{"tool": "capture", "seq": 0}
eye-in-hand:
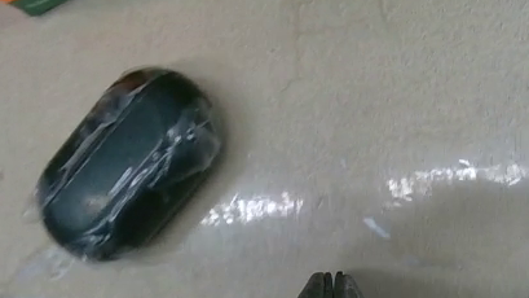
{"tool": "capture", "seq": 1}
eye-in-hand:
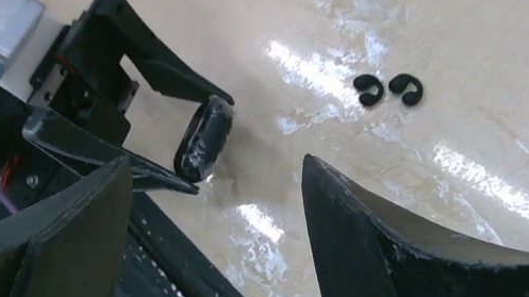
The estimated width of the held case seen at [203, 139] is 3.0 cm.
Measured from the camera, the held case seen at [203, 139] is 29.3 cm away.
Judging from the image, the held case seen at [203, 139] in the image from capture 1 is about 6.5 cm long.
